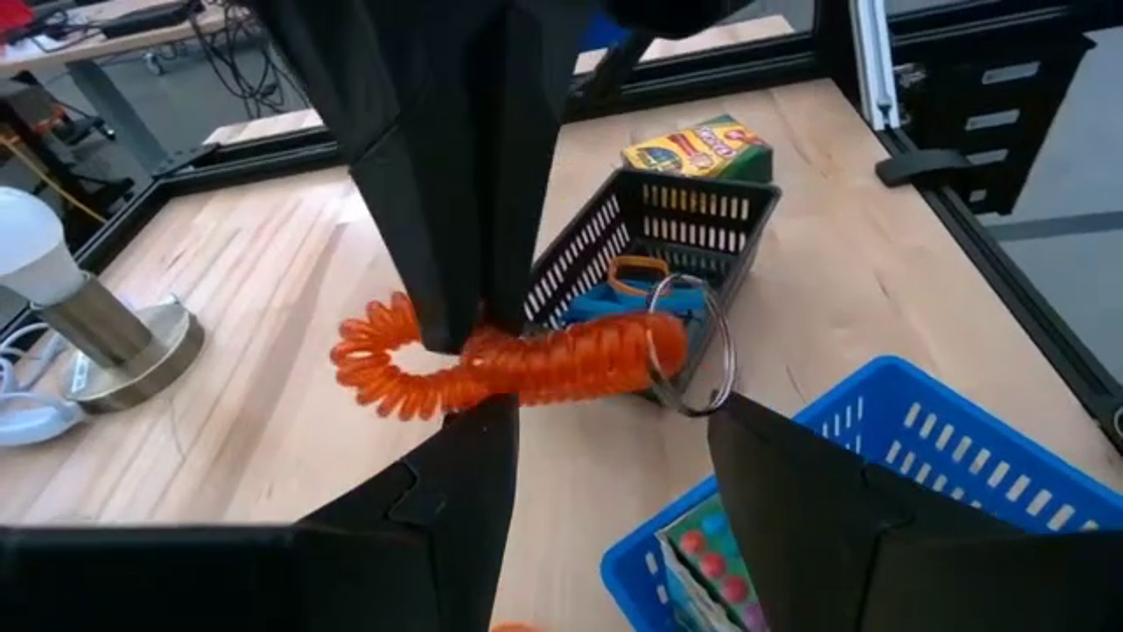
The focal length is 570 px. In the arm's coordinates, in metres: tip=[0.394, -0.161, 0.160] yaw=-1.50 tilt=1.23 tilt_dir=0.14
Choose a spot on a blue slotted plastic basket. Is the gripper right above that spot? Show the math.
Blue slotted plastic basket: at (890, 413)
Where the gripper would land: (618, 420)
Error right in the image ≈ 0.106 m
Error up in the image ≈ 0.090 m
Image right, in the arm's axes = (cos(yaw), sin(yaw)) = (cos(-1.50), sin(-1.50)) = (0.071, -0.997)
Image up, in the arm's axes = (-sin(yaw), cos(yaw)) = (0.997, 0.071)
Move = error right × image right + error up × image up = 0.106 × (0.071, -0.997) + 0.090 × (0.997, 0.071) = (0.097, -0.099) m
Target = tip + move = (0.394, -0.161) + (0.097, -0.099) = (0.491, -0.260) m
Length of the move = √(0.097² + (-0.099)²) = 0.139 m
Lined up (within 0.02 m)? 0.139 ≥ 0.02, so no
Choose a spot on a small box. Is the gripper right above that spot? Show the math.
Small box: at (715, 150)
Where the gripper would land: (618, 420)
Error right in the image ≈ 0.083 m
Error up in the image ≈ 0.348 m
Image right, in the arm's axes = (cos(yaw), sin(yaw)) = (cos(-1.50), sin(-1.50)) = (0.071, -0.997)
Image up, in the arm's axes = (-sin(yaw), cos(yaw)) = (0.997, 0.071)
Move = error right × image right + error up × image up = 0.083 × (0.071, -0.997) + 0.348 × (0.997, 0.071) = (0.353, -0.058) m
Target = tip + move = (0.394, -0.161) + (0.353, -0.058) = (0.747, -0.219) m
Length of the move = √(0.353² + (-0.058)²) = 0.358 m
Lined up (within 0.02 m)? 0.358 ≥ 0.02, so no
